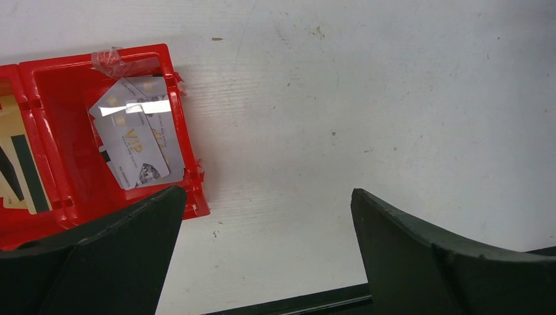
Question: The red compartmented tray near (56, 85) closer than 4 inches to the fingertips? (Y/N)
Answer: N

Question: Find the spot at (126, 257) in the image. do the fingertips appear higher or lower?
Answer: higher

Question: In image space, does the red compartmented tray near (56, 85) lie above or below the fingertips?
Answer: above

